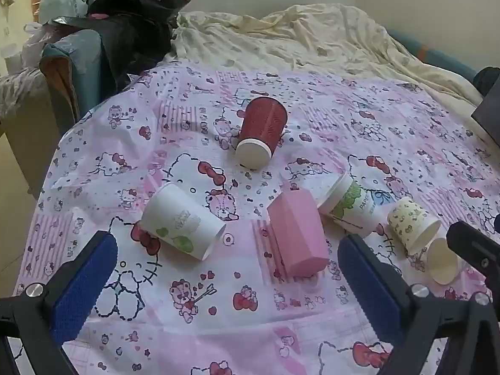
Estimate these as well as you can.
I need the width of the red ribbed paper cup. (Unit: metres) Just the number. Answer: 0.071
